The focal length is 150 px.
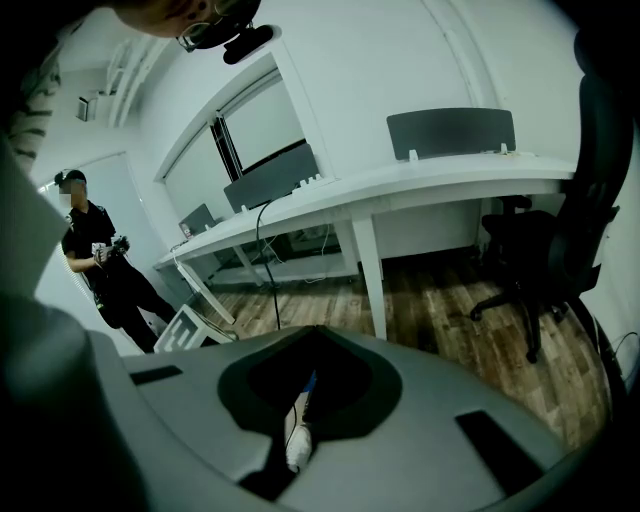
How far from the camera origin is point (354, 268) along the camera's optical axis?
118.0 centimetres

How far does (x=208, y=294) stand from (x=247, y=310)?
40.2 centimetres

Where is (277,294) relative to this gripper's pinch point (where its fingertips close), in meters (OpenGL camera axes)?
(-0.365, -0.323, -1.218)

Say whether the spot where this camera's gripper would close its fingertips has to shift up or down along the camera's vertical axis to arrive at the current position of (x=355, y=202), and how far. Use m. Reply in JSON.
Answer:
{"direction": "up", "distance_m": 0.175}

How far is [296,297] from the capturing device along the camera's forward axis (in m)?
1.21

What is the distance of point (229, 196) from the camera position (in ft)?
3.53

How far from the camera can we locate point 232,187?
3.352 feet

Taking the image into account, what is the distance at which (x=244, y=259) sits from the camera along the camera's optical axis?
4.592 feet

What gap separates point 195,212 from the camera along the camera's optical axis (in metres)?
1.28

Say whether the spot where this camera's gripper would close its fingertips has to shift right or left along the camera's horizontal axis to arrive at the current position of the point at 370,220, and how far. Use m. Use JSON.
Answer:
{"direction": "right", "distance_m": 0.137}

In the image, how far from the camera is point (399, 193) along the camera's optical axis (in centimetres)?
30.4

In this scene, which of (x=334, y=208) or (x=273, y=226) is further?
(x=273, y=226)

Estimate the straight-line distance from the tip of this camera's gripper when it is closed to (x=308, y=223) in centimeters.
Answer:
34.0

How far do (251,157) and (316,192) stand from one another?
1.03 meters

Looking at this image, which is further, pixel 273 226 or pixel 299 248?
pixel 299 248

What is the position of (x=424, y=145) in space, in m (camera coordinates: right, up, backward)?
(0.538, 0.547, -0.577)

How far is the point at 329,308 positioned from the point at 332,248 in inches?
28.94

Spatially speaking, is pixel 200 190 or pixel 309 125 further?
pixel 200 190

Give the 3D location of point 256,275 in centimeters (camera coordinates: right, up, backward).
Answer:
(-64.4, -23.2, -149.9)

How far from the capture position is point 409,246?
39.72 inches

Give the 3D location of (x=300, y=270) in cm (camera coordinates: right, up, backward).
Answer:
(-17.3, -16.7, -144.2)

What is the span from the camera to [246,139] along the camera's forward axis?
3.391 ft

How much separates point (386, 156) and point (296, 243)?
1.47 meters

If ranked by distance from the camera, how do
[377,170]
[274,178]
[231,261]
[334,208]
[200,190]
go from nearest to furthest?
[334,208], [377,170], [274,178], [200,190], [231,261]

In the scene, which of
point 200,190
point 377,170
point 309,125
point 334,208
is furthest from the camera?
point 200,190

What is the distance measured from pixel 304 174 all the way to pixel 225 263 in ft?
7.38

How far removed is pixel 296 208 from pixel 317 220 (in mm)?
70
